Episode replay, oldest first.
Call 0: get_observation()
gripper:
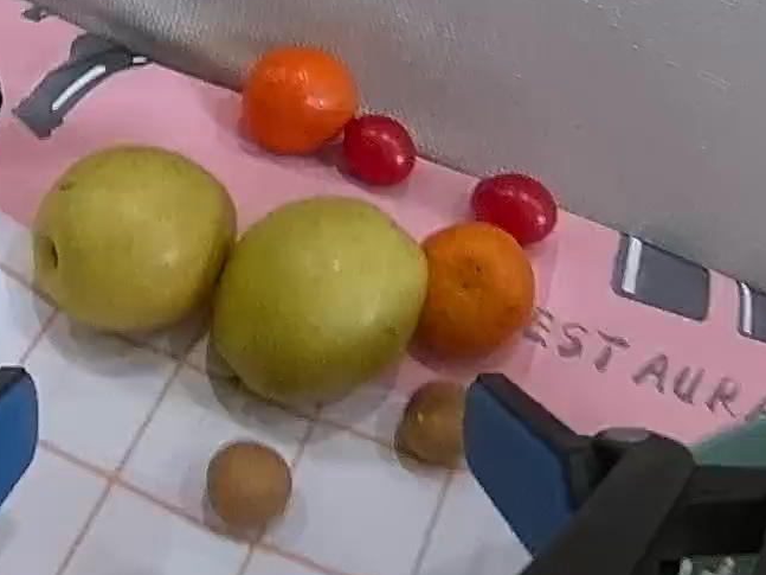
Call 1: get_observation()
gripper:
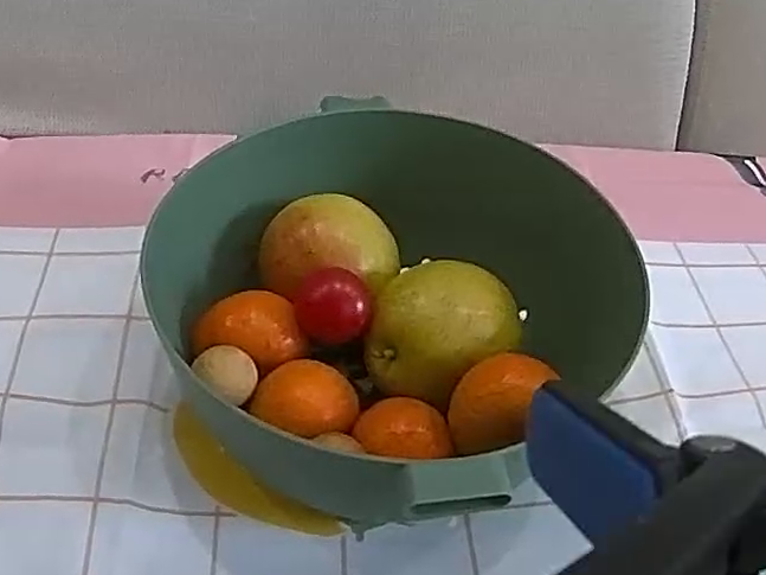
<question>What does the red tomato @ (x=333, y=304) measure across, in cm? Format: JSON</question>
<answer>{"result_cm": 3.2}</answer>
